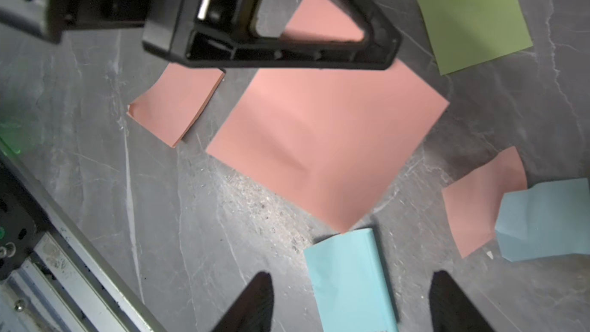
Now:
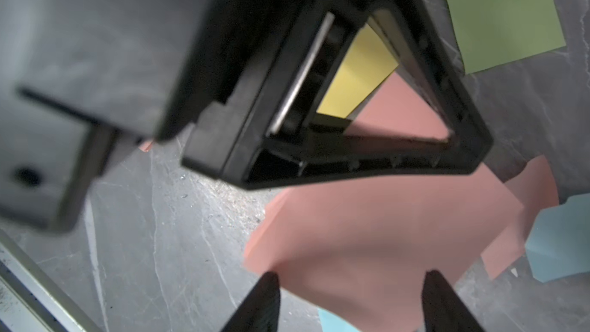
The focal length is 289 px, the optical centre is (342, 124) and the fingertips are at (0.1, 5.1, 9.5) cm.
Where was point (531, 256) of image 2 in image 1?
[499, 237]
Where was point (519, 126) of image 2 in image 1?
[491, 121]
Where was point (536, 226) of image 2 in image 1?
[502, 208]
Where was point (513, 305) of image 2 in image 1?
[489, 286]
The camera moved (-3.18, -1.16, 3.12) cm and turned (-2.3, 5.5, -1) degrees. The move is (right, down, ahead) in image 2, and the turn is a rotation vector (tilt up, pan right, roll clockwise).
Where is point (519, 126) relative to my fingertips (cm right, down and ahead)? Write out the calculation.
Match in image 1: (491, 121)
Lens distortion: small
Corrected for the turn = (491, 121) rotated by (2.3, -5.5, 1) degrees = (458, 112)
Disparity in x = 458 - 519 = -61 px
Pixels from centre = 458 - 342 = 116 px
Depth = (focal length * move right - pixels from centre * move ahead) / disparity = (289 * (-3.18) - 116 * 3.12) / (-61) = (-919.02 - 361.92) / (-61) = -1280.94 / (-61) = 21.0 cm
Right of the camera = (x - centre x) * depth / focal length = (519 - 342) * 21.0 / 289 = 12.9 cm
Down from the camera = (y - centre y) * depth / focal length = (126 - 124) * 21.0 / 289 = 0.1 cm
Offset = (right, down, depth) - fingertips = (12.9, 0.1, 21.0) - (0.1, 5.1, 9.5) = (12.8, -5.0, 11.5) cm
Between the fingers? no
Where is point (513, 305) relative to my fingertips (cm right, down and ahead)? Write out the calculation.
Match in image 1: (489, 286)
Lens distortion: small
Corrected for the turn = (489, 286) rotated by (2.3, -5.5, 1) degrees = (450, 267)
Disparity in x = 450 - 513 = -63 px
Pixels from centre = 450 - 342 = 108 px
Depth = (focal length * move right - pixels from centre * move ahead) / disparity = (289 * (-3.18) - 108 * 3.12) / (-63) = (-919.02 - 336.96) / (-63) = -1255.98 / (-63) = 19.9 cm
Right of the camera ~ 11.7 cm
Down from the camera ~ 11.7 cm
Offset = (right, down, depth) - fingertips = (11.7, 11.7, 19.9) - (0.1, 5.1, 9.5) = (11.6, 6.6, 10.4) cm
Between the fingers? no
